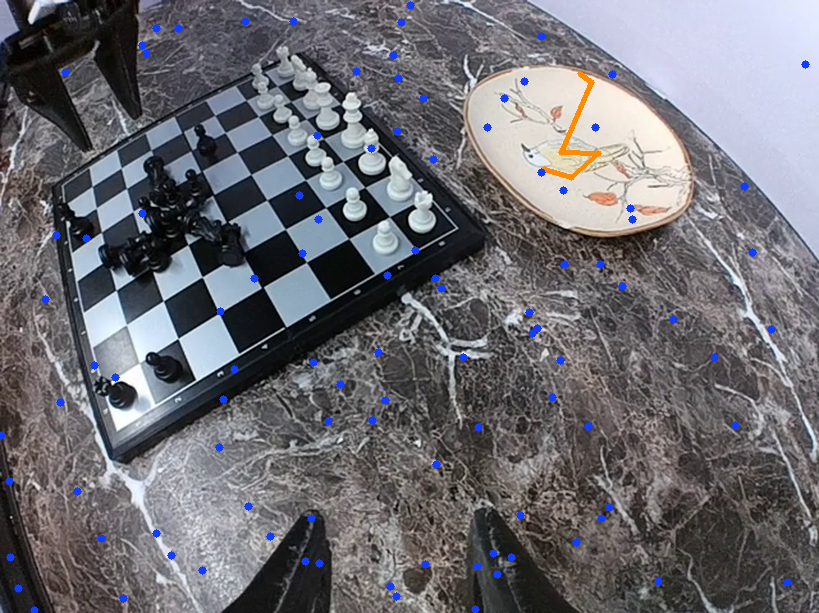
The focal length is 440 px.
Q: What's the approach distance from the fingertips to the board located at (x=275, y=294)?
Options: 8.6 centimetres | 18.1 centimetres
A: 18.1 centimetres
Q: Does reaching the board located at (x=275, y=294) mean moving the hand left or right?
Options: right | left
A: left
